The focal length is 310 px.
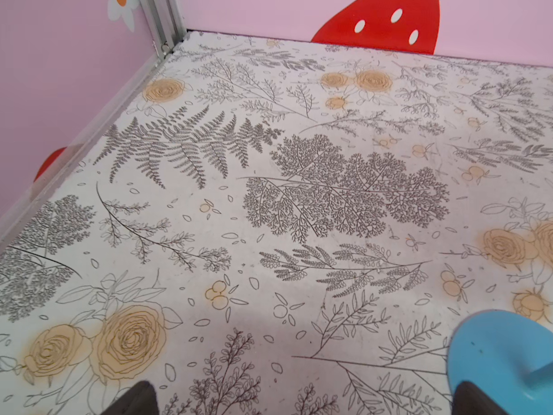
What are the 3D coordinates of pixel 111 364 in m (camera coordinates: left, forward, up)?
(0.087, 0.172, -0.079)

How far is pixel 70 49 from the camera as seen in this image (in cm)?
33.8

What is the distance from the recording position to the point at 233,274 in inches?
7.62

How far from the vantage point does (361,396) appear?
14.5cm

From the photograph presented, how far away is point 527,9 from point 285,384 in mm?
387

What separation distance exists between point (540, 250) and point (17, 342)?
31.5 centimetres

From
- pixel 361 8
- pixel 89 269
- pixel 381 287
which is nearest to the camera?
pixel 381 287

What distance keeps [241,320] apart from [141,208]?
0.375ft

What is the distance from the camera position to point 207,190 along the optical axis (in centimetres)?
23.8

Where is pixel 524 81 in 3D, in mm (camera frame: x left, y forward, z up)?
(-244, 277, 116)

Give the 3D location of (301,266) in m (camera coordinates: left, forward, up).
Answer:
(-0.016, 0.191, -0.035)

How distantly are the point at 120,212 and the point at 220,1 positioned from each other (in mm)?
253

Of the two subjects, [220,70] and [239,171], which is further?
[220,70]

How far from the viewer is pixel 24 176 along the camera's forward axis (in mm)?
274

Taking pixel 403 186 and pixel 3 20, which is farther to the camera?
pixel 3 20

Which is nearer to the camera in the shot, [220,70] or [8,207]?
[8,207]

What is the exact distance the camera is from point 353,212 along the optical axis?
210mm

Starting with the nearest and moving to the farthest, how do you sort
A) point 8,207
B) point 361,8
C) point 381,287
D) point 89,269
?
point 381,287
point 89,269
point 8,207
point 361,8

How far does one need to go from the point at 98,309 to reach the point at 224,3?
317 mm

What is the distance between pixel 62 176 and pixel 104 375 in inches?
6.54

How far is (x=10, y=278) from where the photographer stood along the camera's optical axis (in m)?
0.21

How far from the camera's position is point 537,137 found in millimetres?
232

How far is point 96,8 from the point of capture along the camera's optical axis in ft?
1.17
